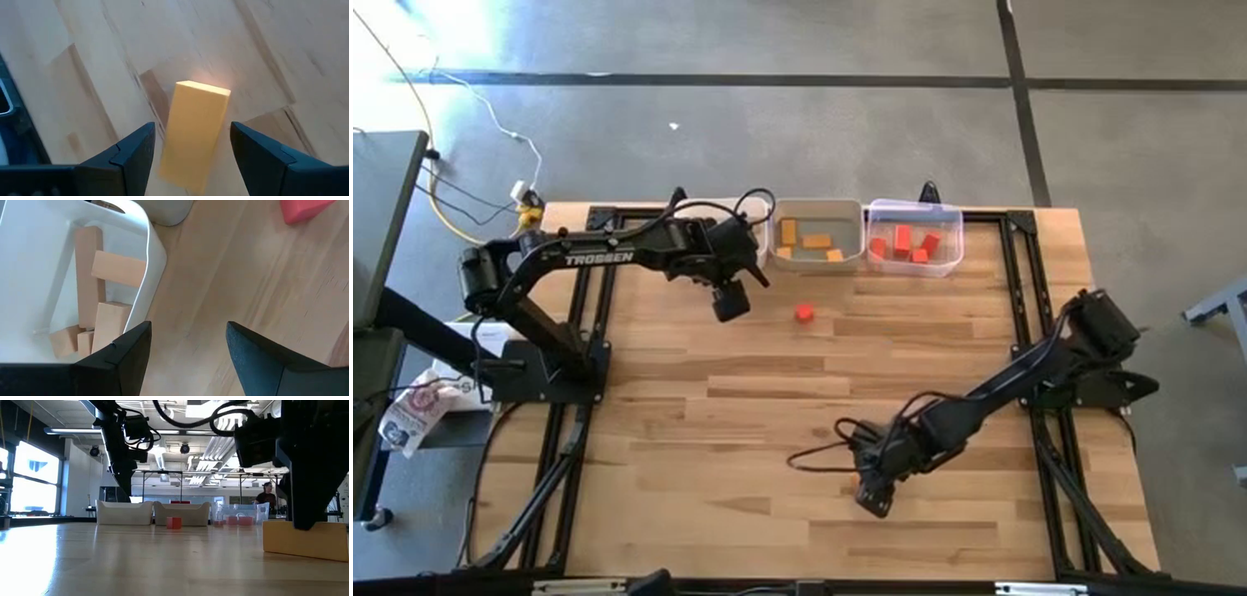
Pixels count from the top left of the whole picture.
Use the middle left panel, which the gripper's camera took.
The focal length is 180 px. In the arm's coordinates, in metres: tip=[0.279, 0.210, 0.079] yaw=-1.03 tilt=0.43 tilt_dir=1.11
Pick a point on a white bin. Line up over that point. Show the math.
White bin: pixel (32, 264)
Where the gripper would land: (204, 317)
Offset right in the image: about -0.186 m
Offset up in the image: about 0.059 m
Image right, in the arm's axes = (cos(yaw), sin(yaw)) = (cos(-1.03), sin(-1.03)) = (0.515, -0.857)
Image up, in the arm's axes = (-sin(yaw), cos(yaw)) = (0.857, 0.515)
Move = offset right * image right + offset up * image up = -0.186 * (0.515, -0.857) + 0.059 * (0.857, 0.515) = (-0.045, 0.190) m
New position = tip + move = (0.279, 0.210) + (-0.045, 0.190) = (0.234, 0.400) m
Length of the move = sqrt((-0.045)^2 + 0.190^2) = 0.195 m
Lined up already (within 0.02 m)? 0.195 >= 0.02, so no
